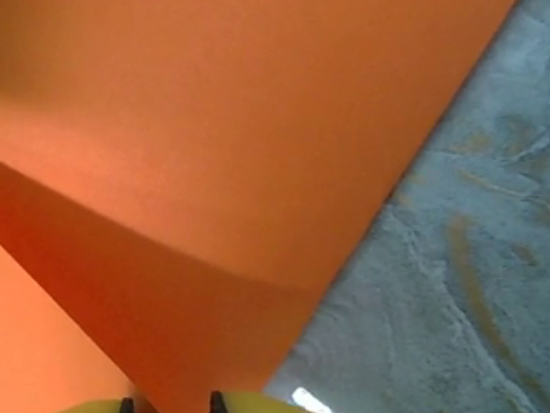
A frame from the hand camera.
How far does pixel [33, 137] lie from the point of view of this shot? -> It's roughly 112 mm from the lens.
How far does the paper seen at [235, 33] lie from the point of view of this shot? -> It's roughly 102 mm from the lens.
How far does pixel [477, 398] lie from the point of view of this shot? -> It's roughly 105 mm from the lens.
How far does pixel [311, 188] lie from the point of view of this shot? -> It's roughly 106 mm from the lens.
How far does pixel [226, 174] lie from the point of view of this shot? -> It's roughly 108 mm from the lens.
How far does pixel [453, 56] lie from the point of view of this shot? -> It's roughly 98 mm from the lens.
